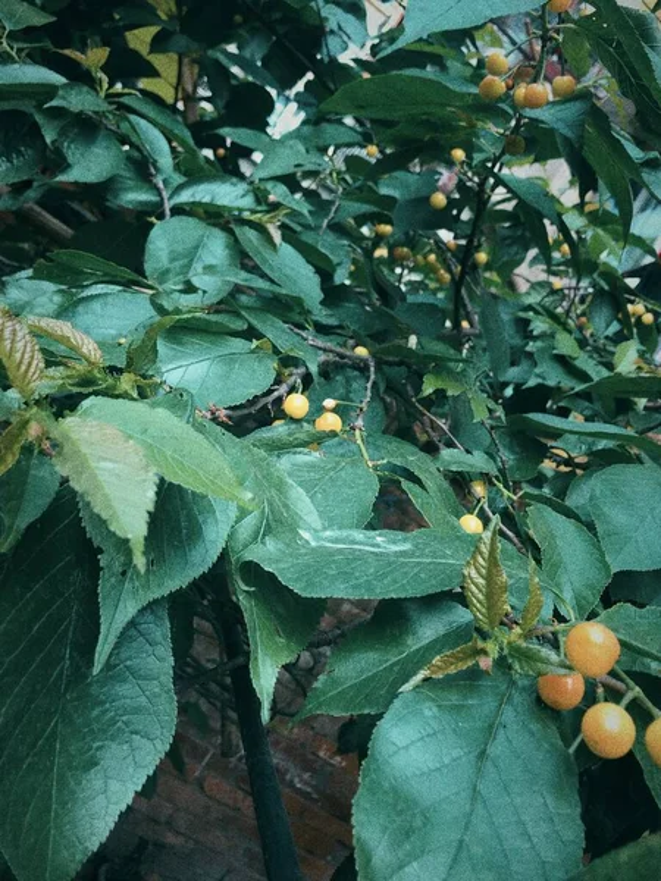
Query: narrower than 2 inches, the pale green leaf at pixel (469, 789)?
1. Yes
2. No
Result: 2
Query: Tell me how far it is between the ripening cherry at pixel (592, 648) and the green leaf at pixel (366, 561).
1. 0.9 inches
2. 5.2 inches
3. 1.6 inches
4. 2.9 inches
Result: 4
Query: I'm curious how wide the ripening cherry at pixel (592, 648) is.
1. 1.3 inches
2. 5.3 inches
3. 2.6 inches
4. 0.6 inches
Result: 4
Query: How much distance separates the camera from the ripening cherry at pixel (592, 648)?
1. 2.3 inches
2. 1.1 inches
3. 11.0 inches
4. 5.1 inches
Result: 3
